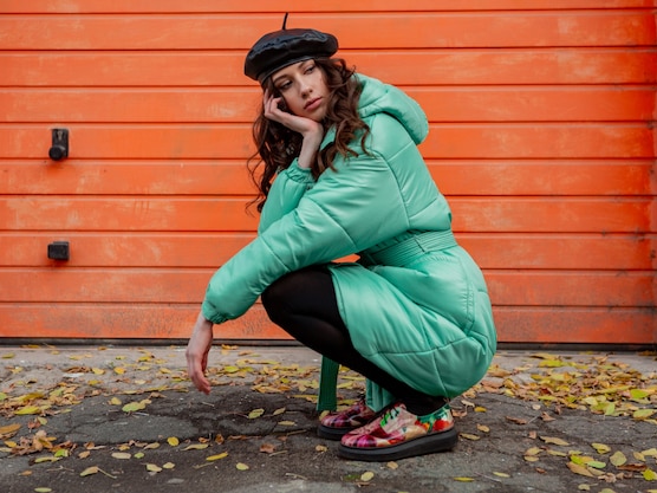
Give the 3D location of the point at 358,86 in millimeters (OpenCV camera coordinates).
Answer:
(110, -582, 3441)

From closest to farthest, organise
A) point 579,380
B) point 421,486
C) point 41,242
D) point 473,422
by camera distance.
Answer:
1. point 421,486
2. point 473,422
3. point 579,380
4. point 41,242

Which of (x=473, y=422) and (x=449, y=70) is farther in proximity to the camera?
(x=449, y=70)

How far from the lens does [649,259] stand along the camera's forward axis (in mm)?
5509

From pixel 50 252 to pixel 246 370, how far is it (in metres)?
1.51

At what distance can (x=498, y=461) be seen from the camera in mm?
3445

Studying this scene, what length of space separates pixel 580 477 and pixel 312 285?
1152 mm

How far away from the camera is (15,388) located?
15.4ft

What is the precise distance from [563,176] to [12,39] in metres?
3.34

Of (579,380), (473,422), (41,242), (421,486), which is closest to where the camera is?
(421,486)

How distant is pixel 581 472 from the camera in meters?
3.32

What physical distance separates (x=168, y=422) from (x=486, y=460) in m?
1.36

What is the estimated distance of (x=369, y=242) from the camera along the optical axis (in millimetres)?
3345

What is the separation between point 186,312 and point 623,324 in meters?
2.60

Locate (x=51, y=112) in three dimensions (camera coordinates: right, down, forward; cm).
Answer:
(-165, -79, 561)

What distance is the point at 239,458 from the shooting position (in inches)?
137

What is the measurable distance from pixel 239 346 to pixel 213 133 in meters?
1.29

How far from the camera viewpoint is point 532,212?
554 centimetres

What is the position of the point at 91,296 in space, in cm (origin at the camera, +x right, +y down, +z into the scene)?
(-142, 30, 567)

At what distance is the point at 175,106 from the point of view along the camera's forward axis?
5585 mm

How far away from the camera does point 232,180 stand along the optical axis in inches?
221

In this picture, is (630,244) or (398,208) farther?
(630,244)

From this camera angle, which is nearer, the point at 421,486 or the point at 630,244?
the point at 421,486
